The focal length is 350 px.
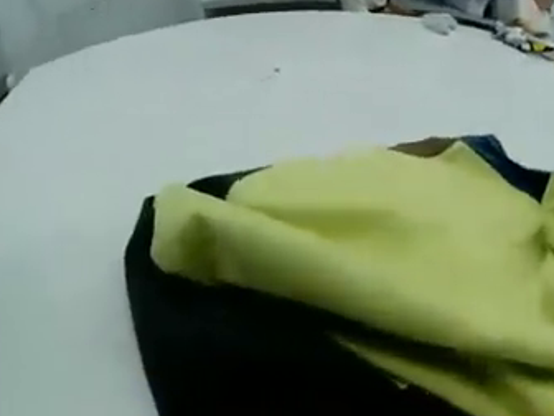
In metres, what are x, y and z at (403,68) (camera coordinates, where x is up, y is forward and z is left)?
(0.229, 0.504, -0.197)

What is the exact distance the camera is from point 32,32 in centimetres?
160.6

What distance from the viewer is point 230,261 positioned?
14.0 centimetres

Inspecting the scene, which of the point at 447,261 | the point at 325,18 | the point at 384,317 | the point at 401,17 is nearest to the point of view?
the point at 384,317

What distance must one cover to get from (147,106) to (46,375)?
0.321 meters

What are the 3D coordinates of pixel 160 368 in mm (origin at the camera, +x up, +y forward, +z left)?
(-67, 132, 50)

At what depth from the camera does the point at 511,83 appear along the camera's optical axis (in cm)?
54.6

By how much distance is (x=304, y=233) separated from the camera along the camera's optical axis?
14.1cm

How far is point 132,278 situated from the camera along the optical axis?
165mm

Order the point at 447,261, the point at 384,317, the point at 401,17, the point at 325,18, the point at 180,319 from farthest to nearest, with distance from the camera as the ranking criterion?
the point at 401,17 > the point at 325,18 > the point at 447,261 > the point at 180,319 > the point at 384,317

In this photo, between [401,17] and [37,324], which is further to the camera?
[401,17]

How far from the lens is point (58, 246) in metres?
0.210

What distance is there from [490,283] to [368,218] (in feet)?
0.277

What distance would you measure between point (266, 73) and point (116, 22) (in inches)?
28.43

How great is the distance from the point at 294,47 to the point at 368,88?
224 millimetres

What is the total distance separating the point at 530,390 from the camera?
99 mm

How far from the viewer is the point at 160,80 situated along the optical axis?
45.6 cm

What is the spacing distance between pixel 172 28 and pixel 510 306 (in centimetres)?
93.2

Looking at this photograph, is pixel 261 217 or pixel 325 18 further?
pixel 325 18

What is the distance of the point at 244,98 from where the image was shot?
38.2 cm

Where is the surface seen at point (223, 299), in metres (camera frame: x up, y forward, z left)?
(-0.040, 0.150, 0.024)

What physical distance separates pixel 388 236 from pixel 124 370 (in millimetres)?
164

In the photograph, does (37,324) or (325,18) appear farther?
(325,18)
